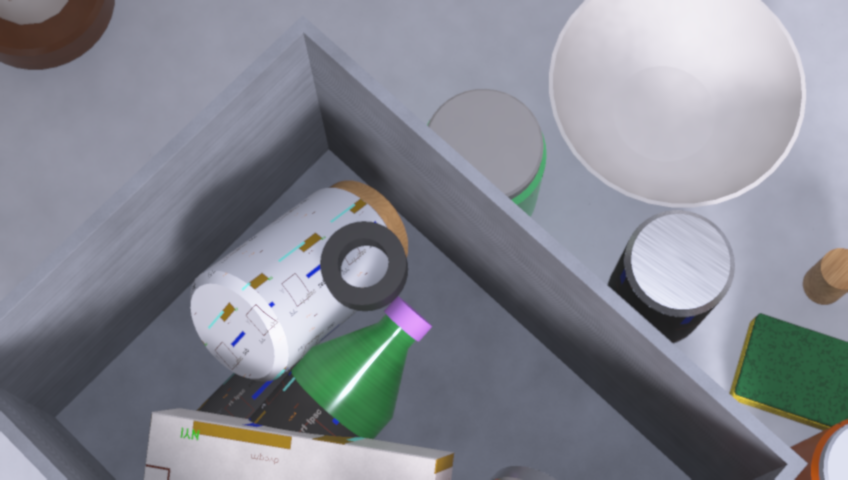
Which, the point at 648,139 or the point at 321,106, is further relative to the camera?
the point at 648,139

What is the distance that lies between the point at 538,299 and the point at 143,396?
304mm

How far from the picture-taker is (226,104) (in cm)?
82.2

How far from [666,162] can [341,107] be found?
27.4 cm

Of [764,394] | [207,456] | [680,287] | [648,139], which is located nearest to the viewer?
[207,456]

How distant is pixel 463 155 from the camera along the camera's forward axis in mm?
929

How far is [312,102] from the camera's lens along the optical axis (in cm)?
93.9

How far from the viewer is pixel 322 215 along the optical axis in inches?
35.37

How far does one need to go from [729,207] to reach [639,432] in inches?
7.38

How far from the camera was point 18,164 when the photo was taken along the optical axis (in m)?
1.04

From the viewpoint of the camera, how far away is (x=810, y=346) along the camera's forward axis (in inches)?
38.41

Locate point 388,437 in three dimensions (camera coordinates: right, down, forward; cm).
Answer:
(-2.6, 14.3, 98.3)

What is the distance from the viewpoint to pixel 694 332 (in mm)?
1006

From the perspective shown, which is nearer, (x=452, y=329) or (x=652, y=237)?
(x=652, y=237)

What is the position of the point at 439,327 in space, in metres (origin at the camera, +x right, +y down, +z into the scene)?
(0.011, 0.065, 1.005)

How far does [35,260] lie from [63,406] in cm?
11.7

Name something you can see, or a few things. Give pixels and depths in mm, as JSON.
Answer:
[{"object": "jar", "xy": [286, 284], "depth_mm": 851}]

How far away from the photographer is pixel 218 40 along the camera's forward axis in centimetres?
107.2
